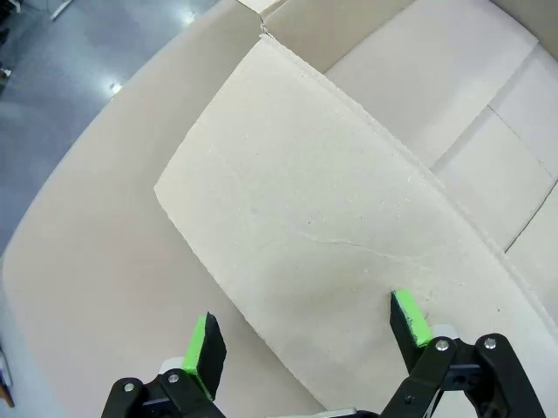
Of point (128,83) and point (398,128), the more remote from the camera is point (128,83).
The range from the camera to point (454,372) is 8.0 centimeters.
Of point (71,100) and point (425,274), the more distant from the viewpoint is point (71,100).
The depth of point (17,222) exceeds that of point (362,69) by 129.0 centimeters.
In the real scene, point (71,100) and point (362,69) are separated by 192.7 centimeters, point to point.
